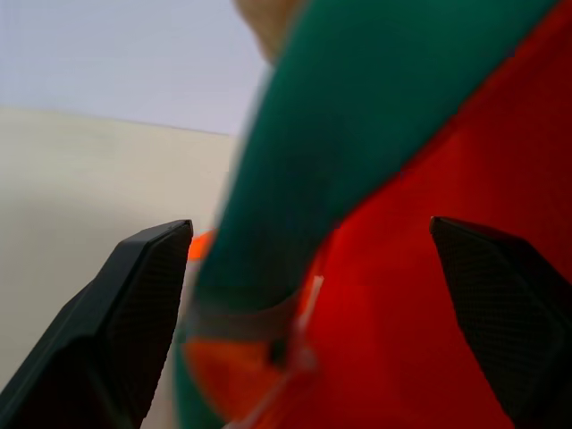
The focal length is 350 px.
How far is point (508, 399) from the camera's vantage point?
72mm

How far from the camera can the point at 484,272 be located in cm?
7.7

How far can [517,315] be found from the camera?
0.067 metres

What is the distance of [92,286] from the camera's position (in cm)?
6.5

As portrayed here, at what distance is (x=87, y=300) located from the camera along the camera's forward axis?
2.41 inches

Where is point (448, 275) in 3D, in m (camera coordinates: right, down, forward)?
(0.046, 0.017, 0.097)

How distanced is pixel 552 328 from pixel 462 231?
0.031m

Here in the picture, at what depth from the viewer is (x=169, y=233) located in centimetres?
8.5

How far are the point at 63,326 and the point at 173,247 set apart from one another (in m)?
0.031

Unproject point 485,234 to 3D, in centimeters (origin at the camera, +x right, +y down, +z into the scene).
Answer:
(4.6, 0.5, 7.8)

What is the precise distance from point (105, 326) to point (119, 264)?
1.5cm

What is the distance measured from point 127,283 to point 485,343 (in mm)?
78

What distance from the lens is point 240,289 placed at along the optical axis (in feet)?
0.316

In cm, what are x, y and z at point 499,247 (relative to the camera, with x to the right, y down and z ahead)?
(4.5, 0.7, 7.2)

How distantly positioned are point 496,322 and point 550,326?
1.5 centimetres

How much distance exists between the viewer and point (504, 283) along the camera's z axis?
7.1 centimetres

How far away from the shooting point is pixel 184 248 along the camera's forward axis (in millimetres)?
89
